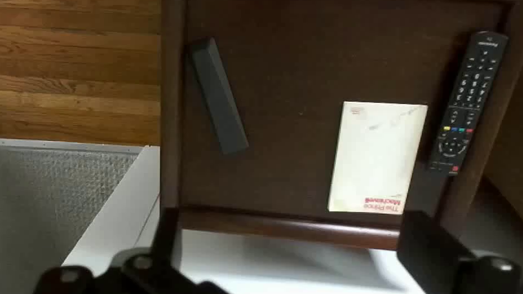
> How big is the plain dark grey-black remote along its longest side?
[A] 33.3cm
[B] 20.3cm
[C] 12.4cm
B
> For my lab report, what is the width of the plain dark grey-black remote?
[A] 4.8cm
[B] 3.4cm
A
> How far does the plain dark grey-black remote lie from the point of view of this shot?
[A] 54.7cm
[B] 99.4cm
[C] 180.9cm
A
